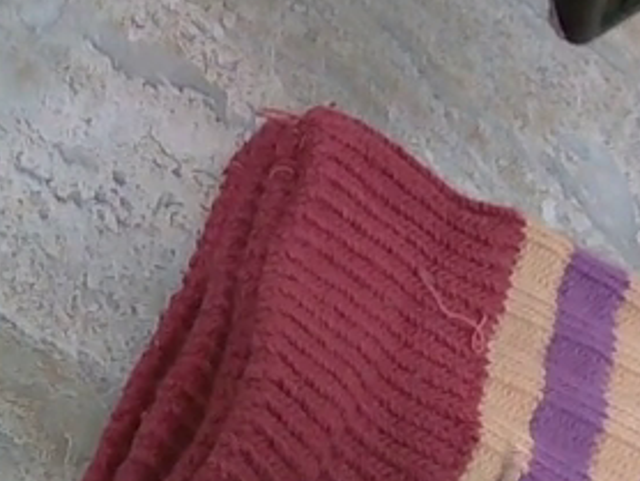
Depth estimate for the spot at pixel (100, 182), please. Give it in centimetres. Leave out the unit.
13.8
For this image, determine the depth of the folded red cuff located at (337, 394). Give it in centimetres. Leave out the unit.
12.2
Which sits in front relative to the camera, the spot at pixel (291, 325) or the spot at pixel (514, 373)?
spot at pixel (291, 325)
